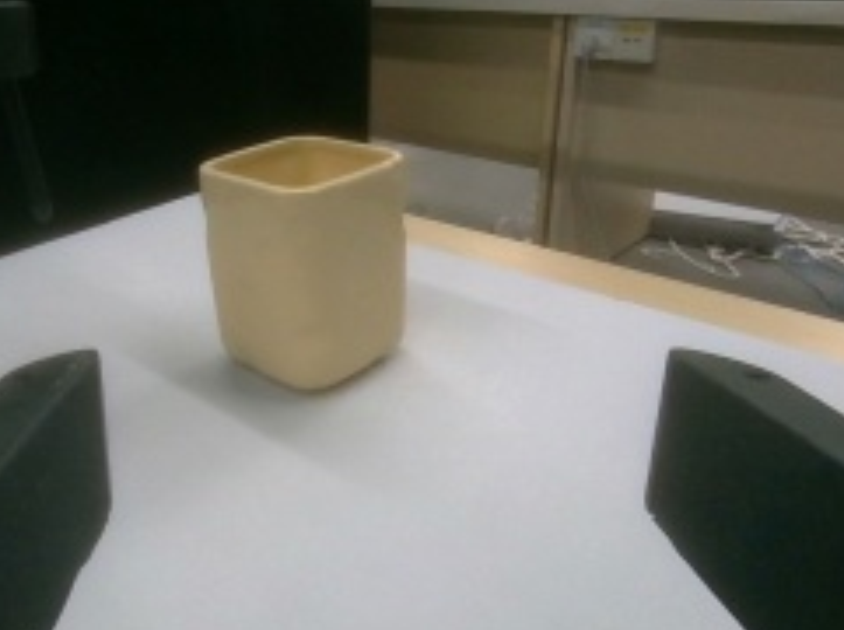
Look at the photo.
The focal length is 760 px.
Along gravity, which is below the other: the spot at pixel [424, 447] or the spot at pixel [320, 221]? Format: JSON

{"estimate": "spot at pixel [424, 447]"}

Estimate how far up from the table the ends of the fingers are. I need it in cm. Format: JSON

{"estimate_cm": 15.3}

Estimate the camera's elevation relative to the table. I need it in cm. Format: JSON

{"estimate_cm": 21.3}

